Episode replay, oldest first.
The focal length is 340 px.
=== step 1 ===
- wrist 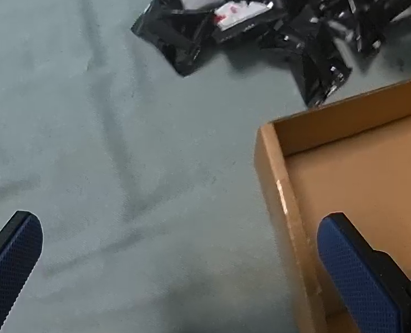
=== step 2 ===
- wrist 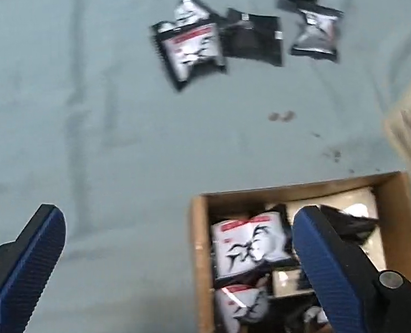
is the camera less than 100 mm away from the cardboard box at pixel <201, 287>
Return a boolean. False
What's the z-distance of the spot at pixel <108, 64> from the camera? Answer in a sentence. The spot at pixel <108, 64> appears at a camera distance of 307 mm.
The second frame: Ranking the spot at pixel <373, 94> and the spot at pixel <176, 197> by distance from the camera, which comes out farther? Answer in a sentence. Of the spot at pixel <373, 94> and the spot at pixel <176, 197>, the more distant from the viewpoint is the spot at pixel <373, 94>.
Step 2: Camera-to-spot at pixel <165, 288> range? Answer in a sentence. Looking through the camera, the spot at pixel <165, 288> is about 262 mm away.
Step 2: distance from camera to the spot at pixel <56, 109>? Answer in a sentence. From the look of it, the spot at pixel <56, 109> is 287 mm from the camera.
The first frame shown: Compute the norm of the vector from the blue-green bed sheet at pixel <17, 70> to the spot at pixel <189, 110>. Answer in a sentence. In the real scene, the blue-green bed sheet at pixel <17, 70> and the spot at pixel <189, 110> are separated by 159 mm, point to point.
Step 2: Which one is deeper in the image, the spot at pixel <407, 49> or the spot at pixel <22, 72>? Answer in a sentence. Ranking the spot at pixel <22, 72> and the spot at pixel <407, 49> by depth, the farther comes out as the spot at pixel <407, 49>.
